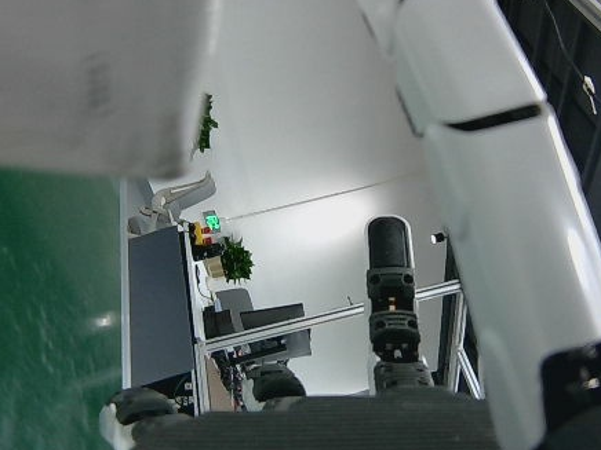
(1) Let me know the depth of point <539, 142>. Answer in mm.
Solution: 186 millimeters
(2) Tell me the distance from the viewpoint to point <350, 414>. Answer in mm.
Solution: 134 millimeters
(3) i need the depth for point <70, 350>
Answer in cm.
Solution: 37 centimeters
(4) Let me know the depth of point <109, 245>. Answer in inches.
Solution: 20 inches
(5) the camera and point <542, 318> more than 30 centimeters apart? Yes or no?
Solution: no
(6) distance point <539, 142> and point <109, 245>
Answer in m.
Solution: 0.40 meters
